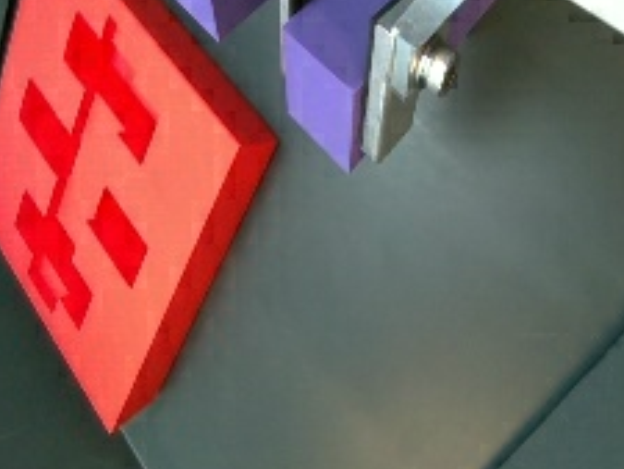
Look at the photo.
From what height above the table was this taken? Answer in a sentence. The camera is at 11.1 in.
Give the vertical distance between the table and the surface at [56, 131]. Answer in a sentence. It's 1.3 in up.
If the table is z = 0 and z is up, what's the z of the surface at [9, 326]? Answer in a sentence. Its height is 1.4 in.
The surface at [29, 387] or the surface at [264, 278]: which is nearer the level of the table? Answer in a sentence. It's the surface at [264, 278].
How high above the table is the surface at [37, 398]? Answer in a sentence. Its height is 1.7 in.
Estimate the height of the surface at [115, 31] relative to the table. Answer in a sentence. Its height is 1.7 in.
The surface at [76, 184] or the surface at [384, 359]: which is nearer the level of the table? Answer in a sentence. The surface at [384, 359] is lower.
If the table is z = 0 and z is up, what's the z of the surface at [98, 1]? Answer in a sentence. Its height is 2.1 in.
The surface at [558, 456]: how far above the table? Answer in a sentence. Its height is 0.8 in.
